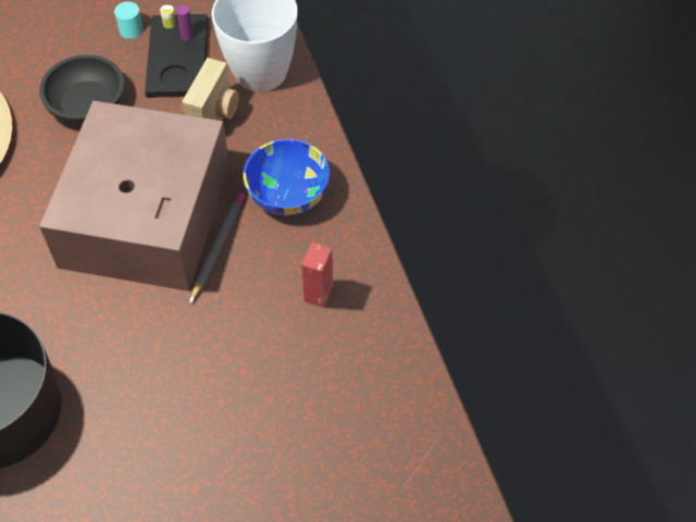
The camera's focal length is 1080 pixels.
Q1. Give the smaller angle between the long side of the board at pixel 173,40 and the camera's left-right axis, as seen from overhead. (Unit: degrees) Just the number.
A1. 88

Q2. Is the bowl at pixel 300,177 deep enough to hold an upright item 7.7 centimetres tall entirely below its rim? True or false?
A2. false

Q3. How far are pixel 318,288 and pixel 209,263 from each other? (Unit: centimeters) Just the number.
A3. 12.6

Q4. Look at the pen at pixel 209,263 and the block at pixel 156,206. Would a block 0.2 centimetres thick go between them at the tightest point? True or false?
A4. true

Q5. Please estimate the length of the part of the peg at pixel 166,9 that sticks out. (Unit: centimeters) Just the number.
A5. 2.3

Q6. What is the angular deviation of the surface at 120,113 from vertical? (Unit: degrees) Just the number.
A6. 90

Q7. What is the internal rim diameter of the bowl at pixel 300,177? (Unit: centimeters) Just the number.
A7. 8.7

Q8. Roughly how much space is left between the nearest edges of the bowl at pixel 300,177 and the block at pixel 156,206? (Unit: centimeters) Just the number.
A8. 2.7

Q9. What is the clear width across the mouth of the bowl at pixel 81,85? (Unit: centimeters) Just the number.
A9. 8.5

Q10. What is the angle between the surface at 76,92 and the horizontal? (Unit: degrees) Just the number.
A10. 0

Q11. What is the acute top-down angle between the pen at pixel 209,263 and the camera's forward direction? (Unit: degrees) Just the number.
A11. 18

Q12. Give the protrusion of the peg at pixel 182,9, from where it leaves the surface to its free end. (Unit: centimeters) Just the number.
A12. 4.3

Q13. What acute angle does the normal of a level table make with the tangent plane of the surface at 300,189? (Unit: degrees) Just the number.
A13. 90

